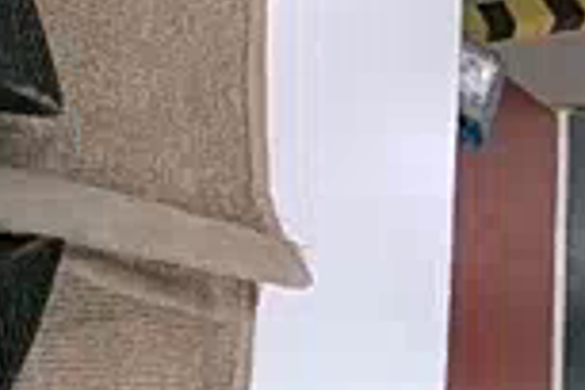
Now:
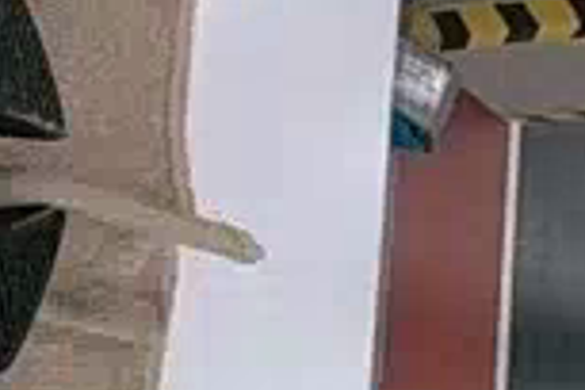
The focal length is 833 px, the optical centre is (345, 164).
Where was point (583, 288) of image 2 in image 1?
out of view
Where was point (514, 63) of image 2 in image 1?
[561, 51]
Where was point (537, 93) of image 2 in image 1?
out of view
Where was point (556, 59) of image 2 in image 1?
out of view
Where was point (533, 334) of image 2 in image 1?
out of view
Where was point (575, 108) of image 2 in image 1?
out of view
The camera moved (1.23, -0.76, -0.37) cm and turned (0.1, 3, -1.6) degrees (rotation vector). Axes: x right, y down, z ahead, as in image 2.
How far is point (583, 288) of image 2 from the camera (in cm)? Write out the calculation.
Same point in image 1: out of view, so can't triangulate
Depth by eye ~ 391.5 cm
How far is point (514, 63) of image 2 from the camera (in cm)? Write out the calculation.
Same point in image 1: (561, 51)
Lens distortion: small
With the camera's turn undone = (561, 51) rotated by (-0.1, -3, 1.6) degrees = (518, 59)
Shift in x = 518 - 514 = 4 px, too small to triangulate
Depth by eye ~ 235.7 cm
